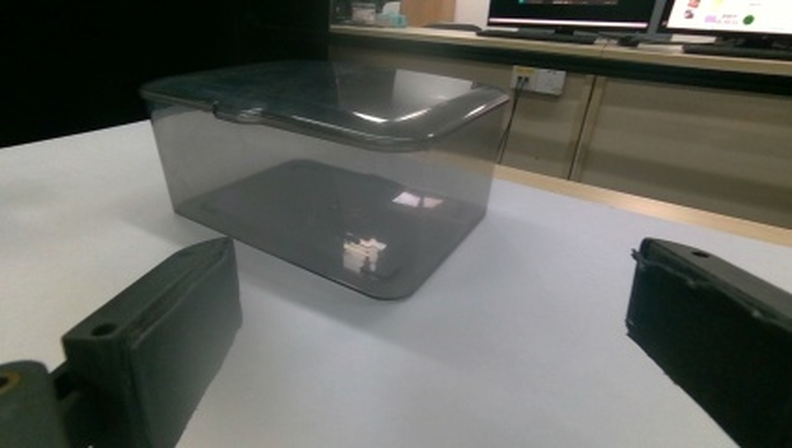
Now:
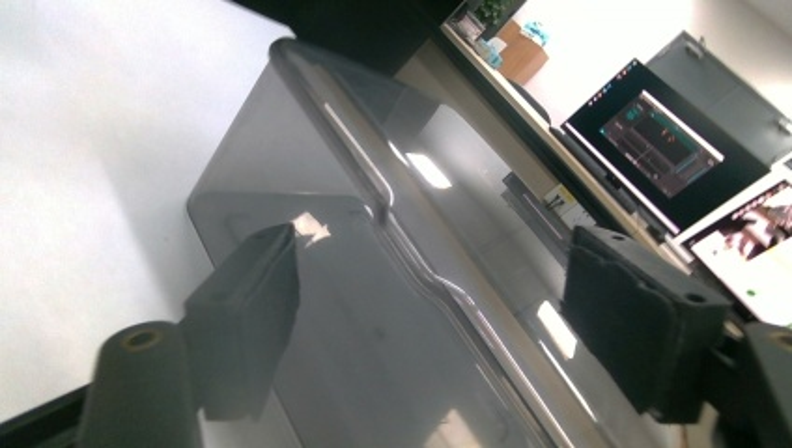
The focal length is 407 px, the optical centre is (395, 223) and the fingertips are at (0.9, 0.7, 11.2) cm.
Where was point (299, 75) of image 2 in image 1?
[153, 97]
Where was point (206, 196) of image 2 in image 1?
[185, 203]
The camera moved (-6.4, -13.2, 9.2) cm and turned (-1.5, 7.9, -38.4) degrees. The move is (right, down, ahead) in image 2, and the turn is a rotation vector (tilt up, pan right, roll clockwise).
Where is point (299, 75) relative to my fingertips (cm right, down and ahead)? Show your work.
In image 1: (153, 97)
Lens distortion: small
With the camera's turn undone = (153, 97) rotated by (1.5, -7.9, 38.4) degrees = (223, -78)
Parallax in y = -78 - 75 = -153 px
Pixels from centre = -78 - 223 = -301 px
Depth = (focal length * move down - pixels from centre * move ahead) / parallax = (407 * (-13.2) - (-301) * 9.2) / (-153) = (-5372.4 - (-2769.2)) / (-153) = -2603.2 / (-153) = 17.0 cm
Right of the camera = (x - centre x) * depth / focal length = (299 - 395) * 17.0 / 407 = -4.0 cm
Down from the camera = (y - centre y) * depth / focal length = (75 - 223) * 17.0 / 407 = -6.2 cm
Offset = (right, down, depth) - fingertips = (-4.0, -6.2, 17.0) - (0.9, 0.7, 11.2) = (-4.9, -6.9, 5.8) cm
Between the fingers? no
